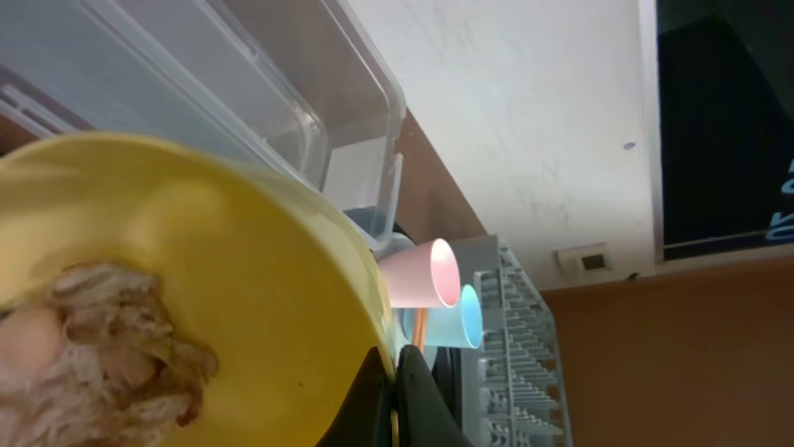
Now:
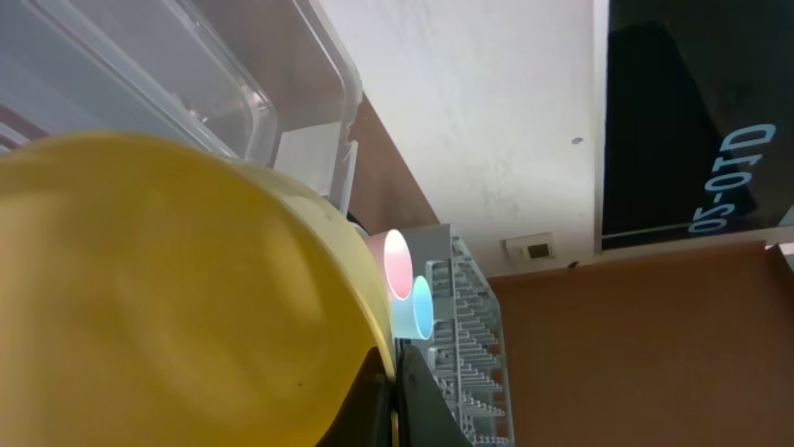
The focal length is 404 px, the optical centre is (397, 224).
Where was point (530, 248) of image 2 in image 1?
[584, 259]
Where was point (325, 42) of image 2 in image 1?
[370, 64]
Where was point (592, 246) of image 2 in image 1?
[653, 256]
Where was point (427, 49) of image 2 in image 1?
[469, 63]
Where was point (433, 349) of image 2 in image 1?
[483, 360]
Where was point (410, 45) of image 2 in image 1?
[452, 61]
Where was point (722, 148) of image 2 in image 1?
out of view
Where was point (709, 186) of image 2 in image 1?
[786, 189]
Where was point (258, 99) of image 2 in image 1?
[310, 120]
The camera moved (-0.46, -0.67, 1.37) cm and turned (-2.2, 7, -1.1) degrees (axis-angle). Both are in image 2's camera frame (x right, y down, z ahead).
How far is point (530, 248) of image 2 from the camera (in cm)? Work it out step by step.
Match in image 1: (584, 259)
Lens distortion: small
Corrected for the turn = (584, 259) rotated by (2.2, -7, 1.1) degrees = (526, 245)
Shift in x = 526 - 530 = -4 px, too small to triangulate
Depth ≈ 114.0 cm
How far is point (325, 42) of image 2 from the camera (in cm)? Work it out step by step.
Match in image 1: (370, 64)
Lens distortion: small
Corrected for the turn = (370, 64) rotated by (2.2, -7, 1.1) degrees = (322, 42)
Shift in x = 322 - 325 = -3 px, too small to triangulate
Depth ≈ 34.6 cm
